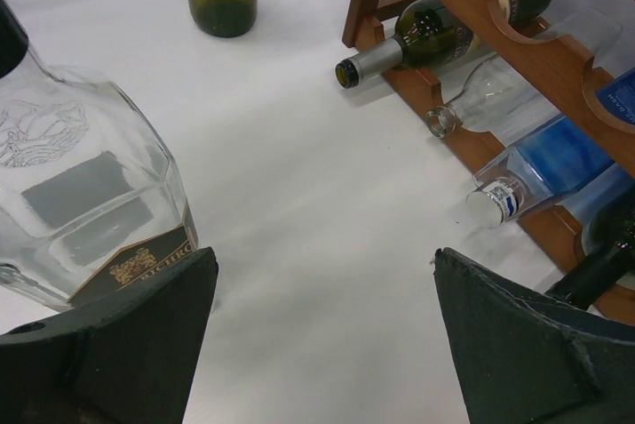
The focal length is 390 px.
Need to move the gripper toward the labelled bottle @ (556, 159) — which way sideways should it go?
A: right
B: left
A
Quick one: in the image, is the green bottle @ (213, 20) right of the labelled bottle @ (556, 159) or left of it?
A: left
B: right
A
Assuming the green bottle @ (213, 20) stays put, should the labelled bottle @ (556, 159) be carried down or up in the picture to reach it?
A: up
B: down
A
